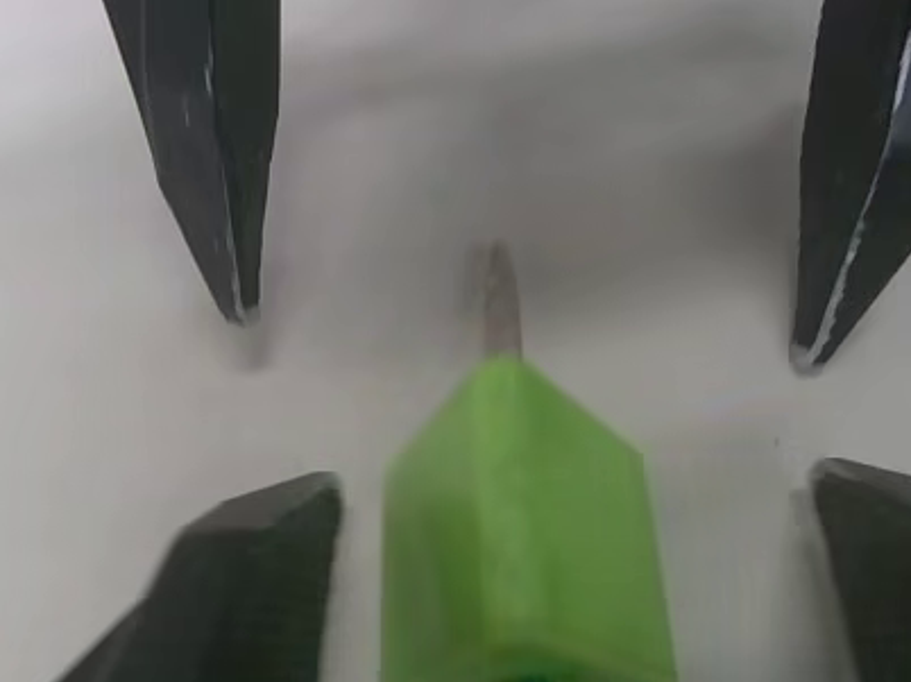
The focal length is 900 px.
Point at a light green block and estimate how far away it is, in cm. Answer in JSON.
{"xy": [522, 558], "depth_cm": 7.7}
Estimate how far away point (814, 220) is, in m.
0.106
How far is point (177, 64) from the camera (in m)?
0.096
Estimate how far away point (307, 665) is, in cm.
8.4
